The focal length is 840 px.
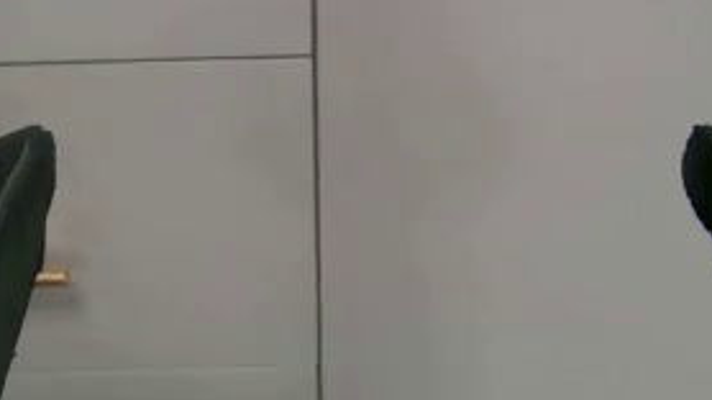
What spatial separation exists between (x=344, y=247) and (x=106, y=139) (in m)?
0.153

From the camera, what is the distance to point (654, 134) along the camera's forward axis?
1.514 ft

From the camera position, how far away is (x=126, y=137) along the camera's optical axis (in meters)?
0.430

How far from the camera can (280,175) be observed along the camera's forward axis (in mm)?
457

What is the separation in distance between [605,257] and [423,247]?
11.5cm

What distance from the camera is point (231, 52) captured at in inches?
15.84

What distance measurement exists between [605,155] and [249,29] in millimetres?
209

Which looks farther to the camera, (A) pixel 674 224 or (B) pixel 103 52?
(A) pixel 674 224

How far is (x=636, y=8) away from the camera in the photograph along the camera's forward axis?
40.7 cm

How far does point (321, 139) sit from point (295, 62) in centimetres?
5.0

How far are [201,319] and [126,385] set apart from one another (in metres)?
0.086

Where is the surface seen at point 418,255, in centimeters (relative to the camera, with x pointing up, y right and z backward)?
(-3.3, 3.7, -50.9)

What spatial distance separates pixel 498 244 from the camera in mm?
508

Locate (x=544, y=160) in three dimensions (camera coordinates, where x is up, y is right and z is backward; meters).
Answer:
(0.022, 0.103, -0.467)

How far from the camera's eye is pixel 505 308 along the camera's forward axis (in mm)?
549

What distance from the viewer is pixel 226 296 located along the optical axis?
0.518m

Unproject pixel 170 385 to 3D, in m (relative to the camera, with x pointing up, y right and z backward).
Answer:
(-0.127, -0.128, -0.572)

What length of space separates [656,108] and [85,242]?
0.325 meters

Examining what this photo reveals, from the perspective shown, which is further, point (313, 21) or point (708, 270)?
point (708, 270)

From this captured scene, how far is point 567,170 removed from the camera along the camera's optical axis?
0.473m

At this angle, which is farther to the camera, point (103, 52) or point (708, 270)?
point (708, 270)
